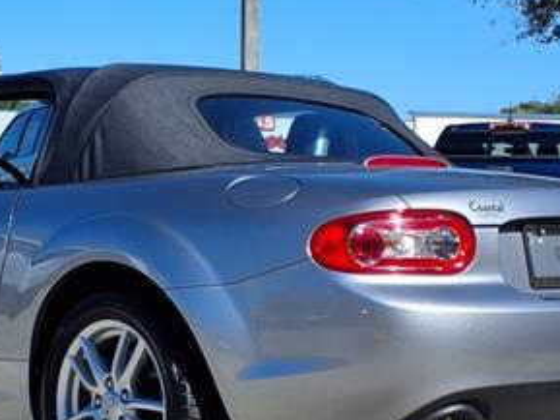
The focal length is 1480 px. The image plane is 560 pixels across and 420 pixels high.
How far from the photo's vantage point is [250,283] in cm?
417

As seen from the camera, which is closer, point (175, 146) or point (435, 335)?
point (435, 335)

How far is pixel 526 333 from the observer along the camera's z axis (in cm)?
421

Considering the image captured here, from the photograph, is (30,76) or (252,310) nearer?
(252,310)

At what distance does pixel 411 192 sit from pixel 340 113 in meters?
1.35

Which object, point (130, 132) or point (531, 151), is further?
point (531, 151)

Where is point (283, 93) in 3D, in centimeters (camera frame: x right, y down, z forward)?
(1, -42, 545)

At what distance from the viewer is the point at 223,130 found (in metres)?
4.99

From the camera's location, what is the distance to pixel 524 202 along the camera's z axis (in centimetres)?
438

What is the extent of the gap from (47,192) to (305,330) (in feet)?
4.01

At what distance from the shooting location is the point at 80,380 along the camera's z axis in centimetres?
462

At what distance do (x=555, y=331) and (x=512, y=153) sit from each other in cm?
1346

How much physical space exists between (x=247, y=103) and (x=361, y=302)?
4.64 feet

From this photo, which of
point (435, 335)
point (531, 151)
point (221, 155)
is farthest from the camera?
point (531, 151)

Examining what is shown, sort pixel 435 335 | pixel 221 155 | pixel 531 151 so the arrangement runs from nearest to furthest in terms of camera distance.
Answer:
pixel 435 335
pixel 221 155
pixel 531 151

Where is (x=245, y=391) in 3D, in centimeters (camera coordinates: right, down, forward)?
(-10, 51, 416)

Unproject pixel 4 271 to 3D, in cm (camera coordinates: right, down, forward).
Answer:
(-91, 20, 485)

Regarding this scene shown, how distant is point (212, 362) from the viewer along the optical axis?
422 cm

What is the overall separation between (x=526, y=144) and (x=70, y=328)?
13602 mm

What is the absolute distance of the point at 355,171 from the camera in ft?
14.9

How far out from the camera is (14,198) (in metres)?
4.98

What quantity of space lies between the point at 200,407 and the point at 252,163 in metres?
0.91

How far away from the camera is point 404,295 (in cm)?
406
